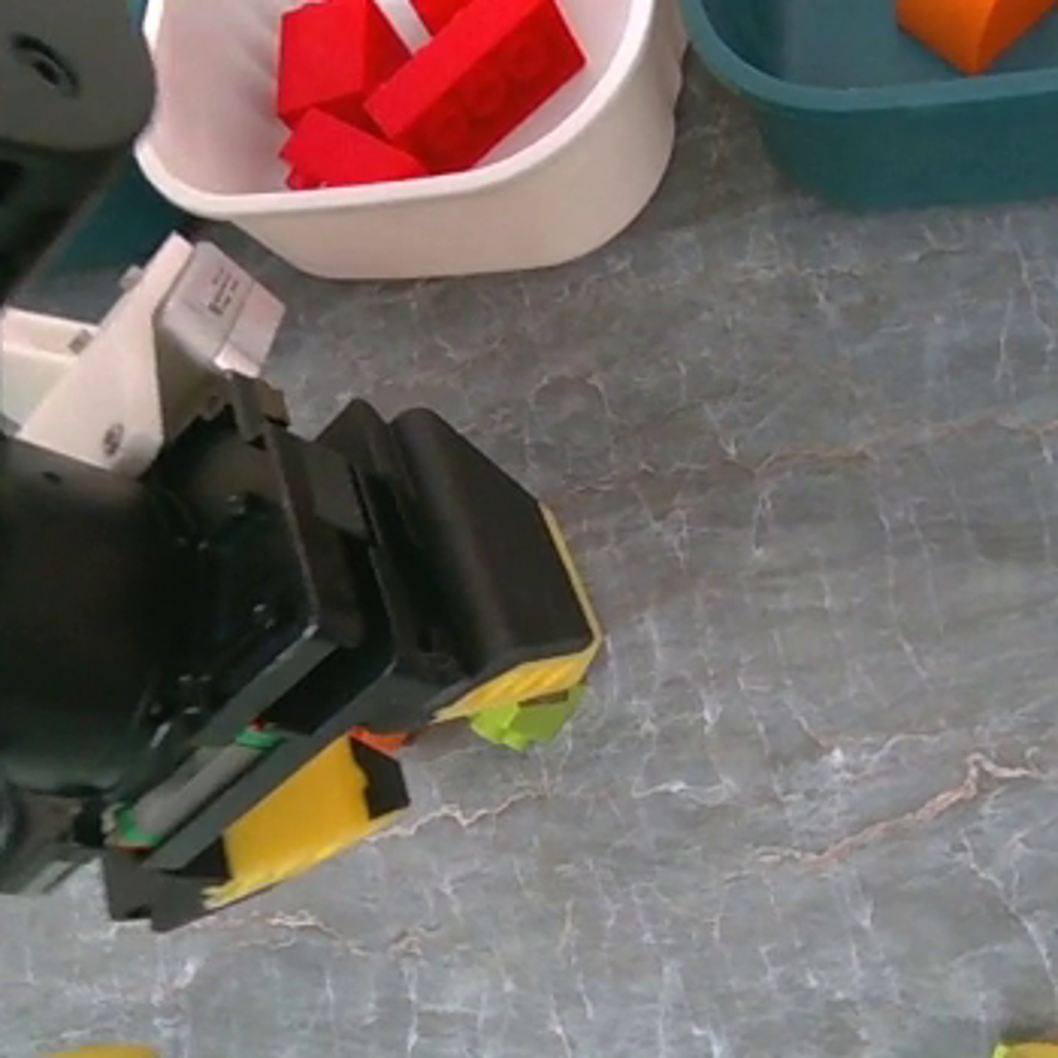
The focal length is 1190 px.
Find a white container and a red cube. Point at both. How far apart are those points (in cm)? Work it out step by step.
White container: pixel (572, 179), depth ≈ 31.1 cm
Red cube: pixel (506, 52), depth ≈ 35.3 cm
Difference in the image plane ≈ 5.9 cm
Depth difference = 35.3 - 31.1 = 4.2 cm
Straight-line distance = sqrt(difference in the image plane^2 + depth difference^2) = sqrt(5.9^2 + 4.2^2) = 7.2 cm
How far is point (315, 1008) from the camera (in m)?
0.339
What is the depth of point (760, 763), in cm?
31.0
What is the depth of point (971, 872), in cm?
28.7
